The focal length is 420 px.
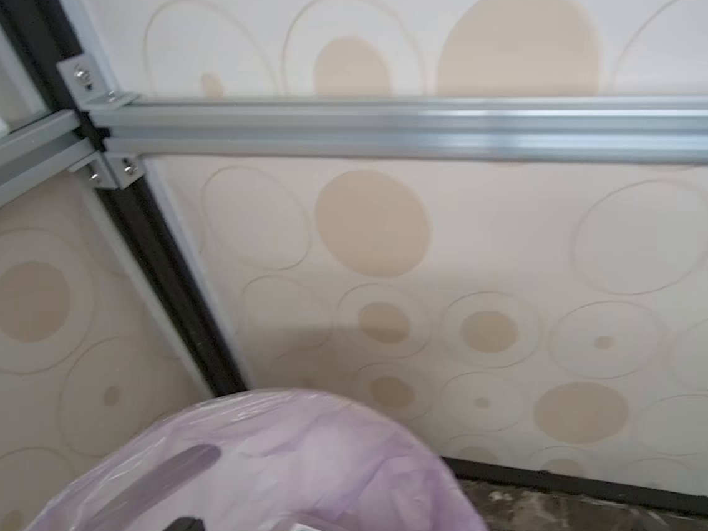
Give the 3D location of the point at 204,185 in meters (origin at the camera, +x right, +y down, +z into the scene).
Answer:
(-0.130, -0.064, 0.407)

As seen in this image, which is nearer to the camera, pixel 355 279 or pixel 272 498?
pixel 272 498

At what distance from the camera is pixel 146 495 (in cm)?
28.4

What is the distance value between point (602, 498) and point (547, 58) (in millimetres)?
470

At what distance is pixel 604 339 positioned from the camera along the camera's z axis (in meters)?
0.373

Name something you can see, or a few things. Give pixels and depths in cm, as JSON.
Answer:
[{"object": "back wall", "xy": [597, 289], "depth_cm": 34.5}, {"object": "bin", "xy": [390, 448], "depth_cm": 24.6}]

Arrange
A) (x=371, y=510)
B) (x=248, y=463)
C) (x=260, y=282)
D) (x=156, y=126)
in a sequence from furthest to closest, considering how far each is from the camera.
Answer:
(x=260, y=282) → (x=156, y=126) → (x=248, y=463) → (x=371, y=510)

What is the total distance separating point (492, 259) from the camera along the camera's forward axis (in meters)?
0.360

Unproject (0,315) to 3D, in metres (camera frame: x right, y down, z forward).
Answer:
(-0.252, 0.037, 0.341)

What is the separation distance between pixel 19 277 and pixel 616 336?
503 mm

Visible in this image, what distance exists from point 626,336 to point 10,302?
0.514 metres

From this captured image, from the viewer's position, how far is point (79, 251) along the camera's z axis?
399mm

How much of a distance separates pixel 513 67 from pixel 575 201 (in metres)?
0.106

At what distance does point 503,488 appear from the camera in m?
0.480

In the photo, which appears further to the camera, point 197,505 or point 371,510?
point 197,505

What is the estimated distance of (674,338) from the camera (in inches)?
13.74

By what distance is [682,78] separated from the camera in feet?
0.786

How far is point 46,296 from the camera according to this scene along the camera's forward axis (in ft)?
1.222
